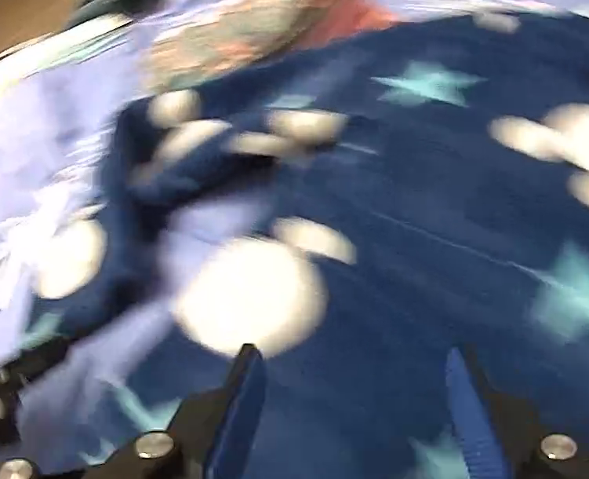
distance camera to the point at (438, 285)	19.5 cm.
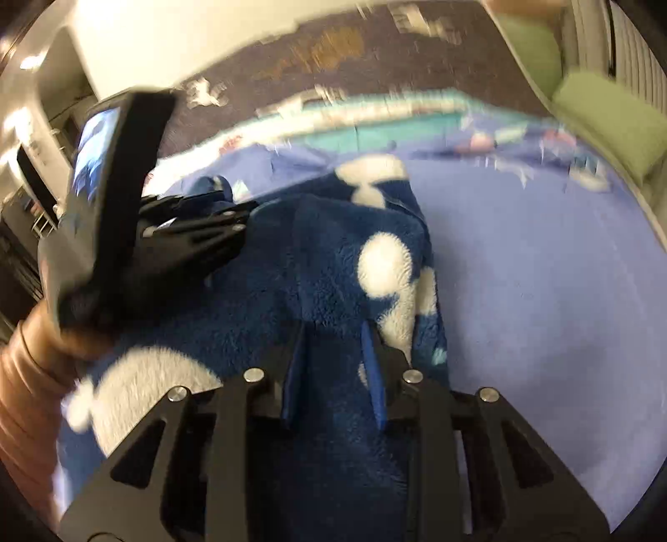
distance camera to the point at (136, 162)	7.6 cm.
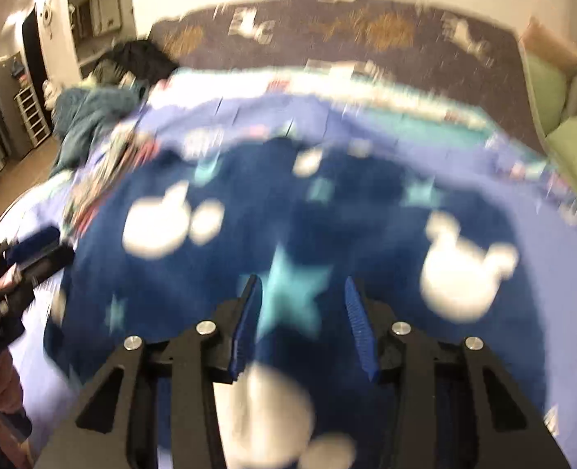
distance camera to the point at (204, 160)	27.4 cm.
